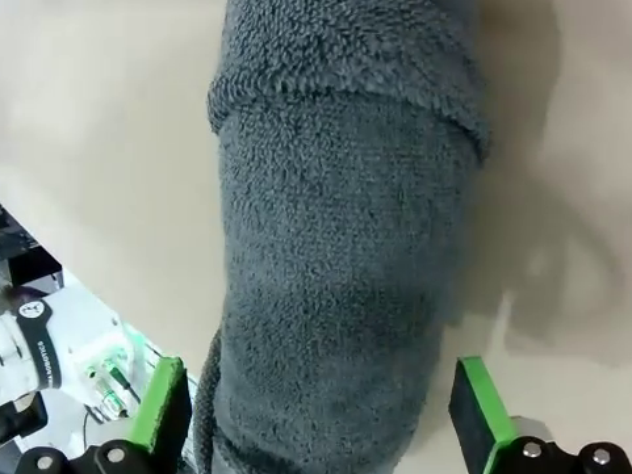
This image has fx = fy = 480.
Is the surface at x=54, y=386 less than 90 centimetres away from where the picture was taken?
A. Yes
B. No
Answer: A.
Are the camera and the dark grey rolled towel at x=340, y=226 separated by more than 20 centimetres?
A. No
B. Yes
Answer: A.
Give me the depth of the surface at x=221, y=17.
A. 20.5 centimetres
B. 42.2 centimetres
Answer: A.
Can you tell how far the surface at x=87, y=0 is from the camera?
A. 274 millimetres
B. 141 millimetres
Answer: A.
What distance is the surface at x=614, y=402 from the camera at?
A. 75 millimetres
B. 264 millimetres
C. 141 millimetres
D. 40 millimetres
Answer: C.
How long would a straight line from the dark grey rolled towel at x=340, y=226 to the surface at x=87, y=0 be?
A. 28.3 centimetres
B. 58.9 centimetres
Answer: A.
